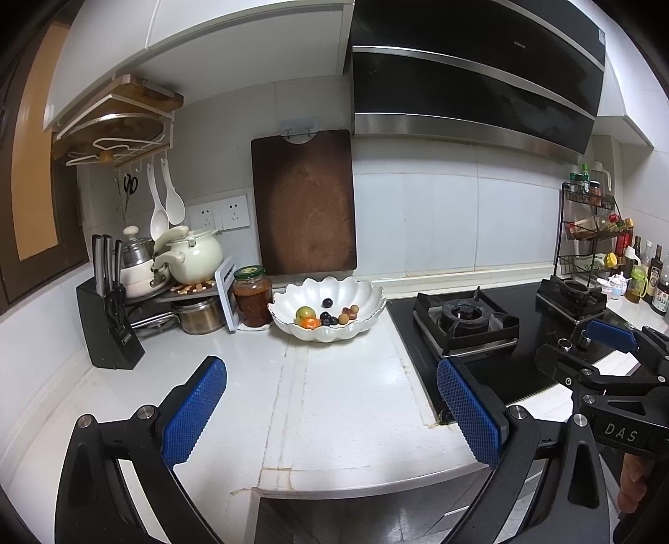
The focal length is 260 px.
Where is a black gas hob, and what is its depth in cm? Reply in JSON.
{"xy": [507, 369], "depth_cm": 39.5}
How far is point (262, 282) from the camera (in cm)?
63.0
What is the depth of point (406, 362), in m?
0.476
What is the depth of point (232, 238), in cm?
71.6
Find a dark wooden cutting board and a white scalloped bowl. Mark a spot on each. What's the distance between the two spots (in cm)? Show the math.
Dark wooden cutting board: at (303, 184), depth ≈ 64.2 cm
White scalloped bowl: at (349, 291), depth ≈ 73.1 cm
Gap across the image ≈ 31.2 cm
Depth gap = 73.1 - 64.2 = 8.9 cm
Distance = sqrt(gap across the image^2 + depth gap^2) = sqrt(31.2^2 + 8.9^2) = 32.4 cm
